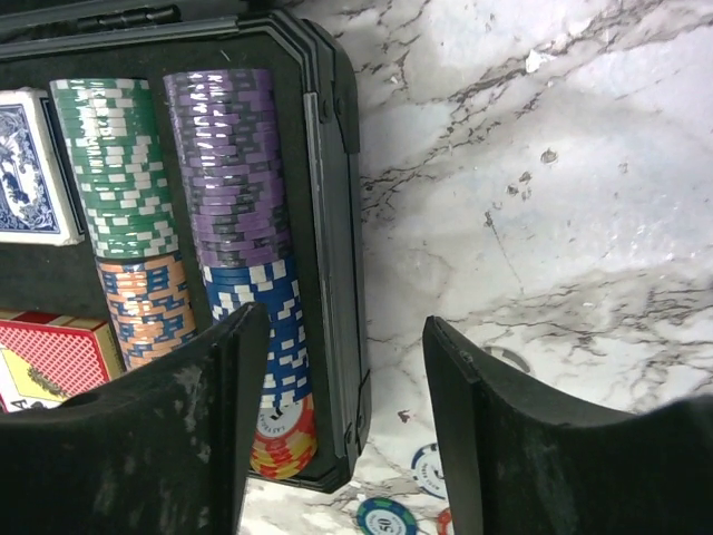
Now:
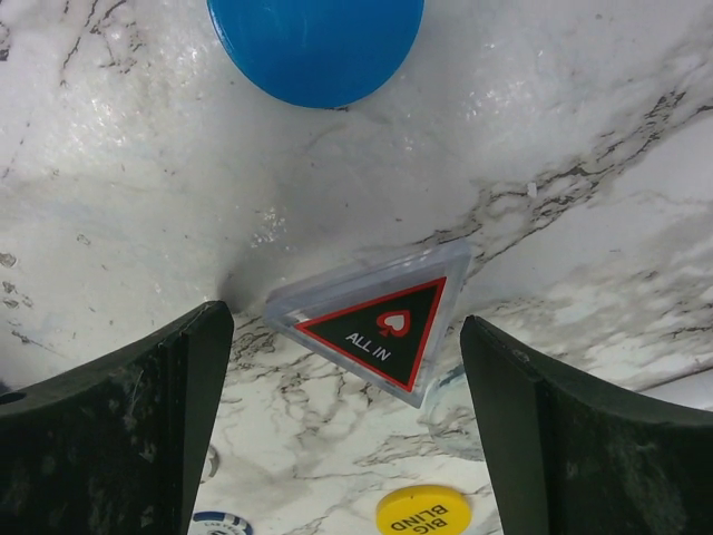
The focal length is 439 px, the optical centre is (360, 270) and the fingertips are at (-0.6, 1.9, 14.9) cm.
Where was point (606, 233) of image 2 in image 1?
out of view
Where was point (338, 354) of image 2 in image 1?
out of view
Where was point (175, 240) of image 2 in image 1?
[696, 200]
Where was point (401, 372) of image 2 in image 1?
out of view
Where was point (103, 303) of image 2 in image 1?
[582, 221]
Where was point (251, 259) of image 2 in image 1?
out of view
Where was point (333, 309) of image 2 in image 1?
out of view
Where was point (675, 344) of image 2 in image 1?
out of view
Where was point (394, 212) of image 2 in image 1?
out of view
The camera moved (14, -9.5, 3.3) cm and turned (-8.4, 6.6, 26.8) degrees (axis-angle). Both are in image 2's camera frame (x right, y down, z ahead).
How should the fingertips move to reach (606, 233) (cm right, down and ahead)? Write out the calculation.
In image 1: out of view, so can't triangulate
Estimated depth ≈ 14.0 cm
Right of the camera ≈ 8.0 cm
Down from the camera ≈ -1.2 cm
Offset = (right, down, depth) - fingertips = (8.0, -1.2, 14.0) - (-0.6, 1.9, 14.9) = (8.6, -3.1, -0.9) cm
Is that point where the fingertips would close? no
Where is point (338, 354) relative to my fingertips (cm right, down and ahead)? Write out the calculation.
In image 1: out of view, so can't triangulate
Estimated depth ≈ 15.6 cm
Right of the camera = (x - centre x) × depth / focal length = (338 - 360) × 15.6 / 439 = -0.8 cm
Down from the camera = (y - centre y) × depth / focal length = (354 - 270) × 15.6 / 439 = 3.0 cm
Offset = (right, down, depth) - fingertips = (-0.8, 3.0, 15.6) - (-0.6, 1.9, 14.9) = (-0.2, 1.1, 0.7) cm
Is that point where the fingertips would close? maybe
